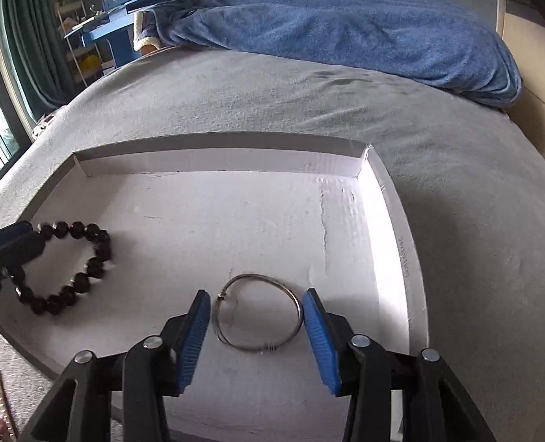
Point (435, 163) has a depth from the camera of 23.1 centimetres.
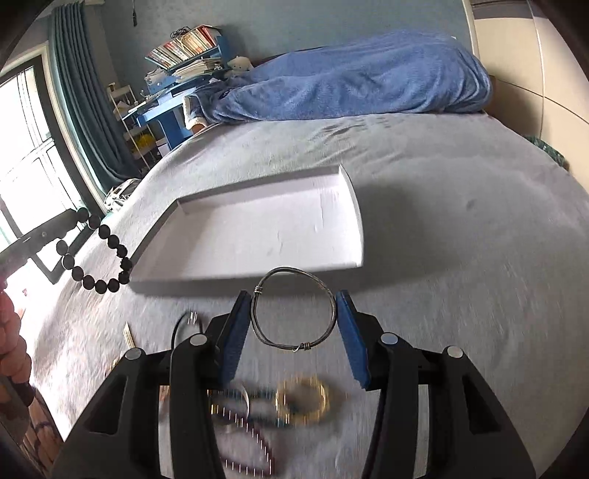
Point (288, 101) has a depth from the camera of 81.4 centimetres.
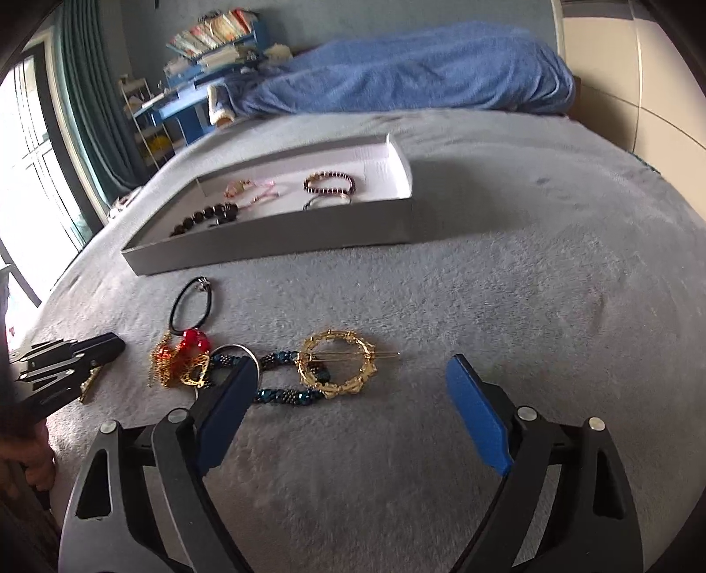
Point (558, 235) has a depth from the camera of 17.8 centimetres.
